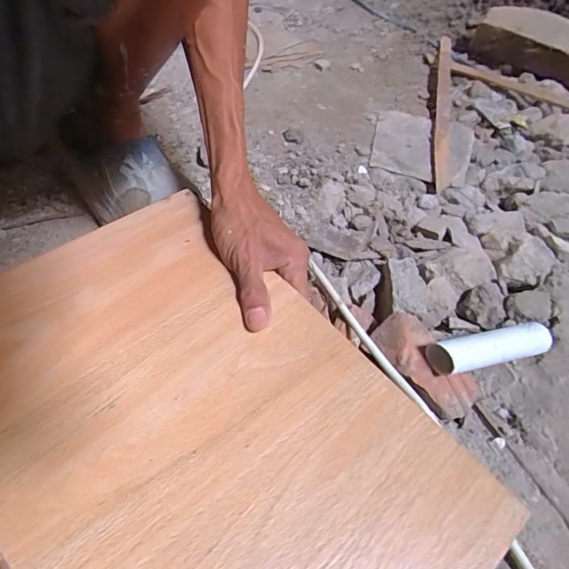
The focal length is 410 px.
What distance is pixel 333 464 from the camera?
296 millimetres

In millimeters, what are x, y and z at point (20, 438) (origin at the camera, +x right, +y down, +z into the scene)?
(-181, 105, 267)

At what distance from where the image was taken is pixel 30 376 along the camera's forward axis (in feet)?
0.96

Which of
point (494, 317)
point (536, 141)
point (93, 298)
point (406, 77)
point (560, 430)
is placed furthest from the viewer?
point (406, 77)

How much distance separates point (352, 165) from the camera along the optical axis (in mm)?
638

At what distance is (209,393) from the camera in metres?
0.31

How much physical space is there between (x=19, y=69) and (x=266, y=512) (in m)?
0.35

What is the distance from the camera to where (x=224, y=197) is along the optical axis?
0.38 metres

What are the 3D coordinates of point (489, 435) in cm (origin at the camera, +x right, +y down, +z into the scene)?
(18.2, 13.6, 41.1)

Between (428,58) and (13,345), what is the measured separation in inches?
35.14

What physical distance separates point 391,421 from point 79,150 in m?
0.47

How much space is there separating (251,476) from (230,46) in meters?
0.37

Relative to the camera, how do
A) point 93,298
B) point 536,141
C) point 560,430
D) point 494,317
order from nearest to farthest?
point 93,298, point 560,430, point 494,317, point 536,141

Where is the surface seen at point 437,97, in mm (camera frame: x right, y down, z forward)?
(265, -334, 762)

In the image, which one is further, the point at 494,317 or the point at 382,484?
the point at 494,317

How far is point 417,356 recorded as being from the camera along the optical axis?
1.406 feet

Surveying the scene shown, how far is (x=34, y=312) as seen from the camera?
1.068 feet

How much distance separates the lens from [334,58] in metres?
0.82

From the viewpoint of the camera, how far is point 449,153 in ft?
2.15

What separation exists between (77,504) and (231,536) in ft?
0.32

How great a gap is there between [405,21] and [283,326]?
887mm

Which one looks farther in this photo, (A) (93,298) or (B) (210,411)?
(A) (93,298)

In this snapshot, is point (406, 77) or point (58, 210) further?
point (406, 77)
